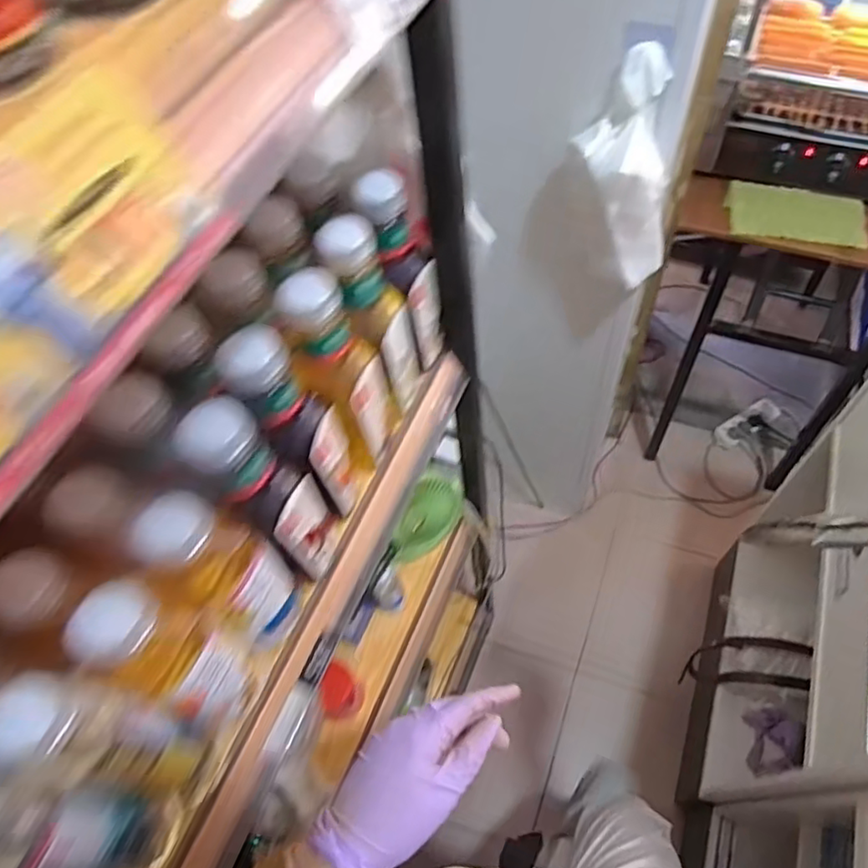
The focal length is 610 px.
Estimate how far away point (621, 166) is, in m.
0.747
